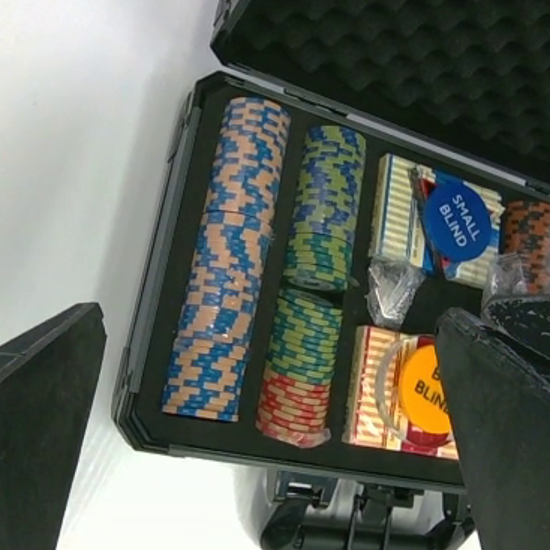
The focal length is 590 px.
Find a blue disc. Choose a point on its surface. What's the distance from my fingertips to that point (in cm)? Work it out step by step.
Where the fingertips would meet: at (266, 323), depth ≈ 14.9 cm
Blue disc: at (456, 213), depth ≈ 35.2 cm
Forward = object depth − fingertip depth = 35.2 − 14.9 = 20.3 cm
Right of the fingertips ≈ 11.6 cm
Down from the fingertips ≈ -4.0 cm
Distance = √(forward² + right² + down²) = √(20.3² + 11.6² + (-4.0)²) = 23.7 cm
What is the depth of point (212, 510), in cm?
34.1
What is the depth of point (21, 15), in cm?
34.6
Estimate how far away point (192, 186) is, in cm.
31.5
